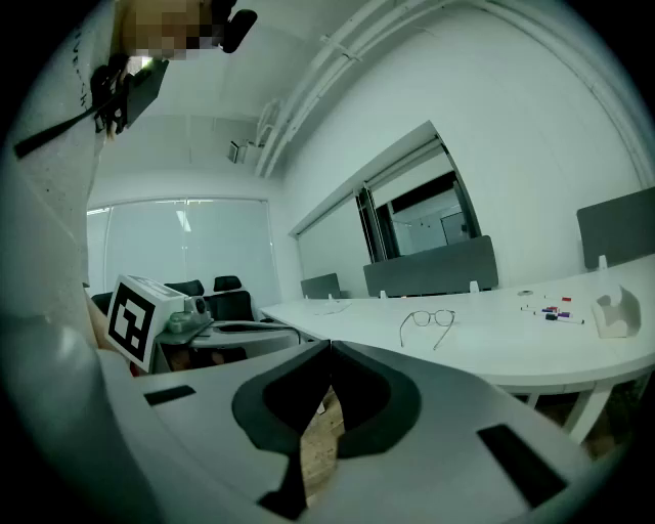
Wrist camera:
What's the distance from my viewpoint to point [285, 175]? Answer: roughly 2.46 m
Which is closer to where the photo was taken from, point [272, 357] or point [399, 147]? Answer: point [272, 357]
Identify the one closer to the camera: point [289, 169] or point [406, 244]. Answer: point [406, 244]
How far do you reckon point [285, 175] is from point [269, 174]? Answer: roughly 0.27 m
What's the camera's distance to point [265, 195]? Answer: roughly 2.33 m
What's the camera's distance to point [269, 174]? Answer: roughly 2.34 m
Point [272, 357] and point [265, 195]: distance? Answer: roughly 2.74 m
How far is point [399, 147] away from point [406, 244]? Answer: roughly 0.88 m
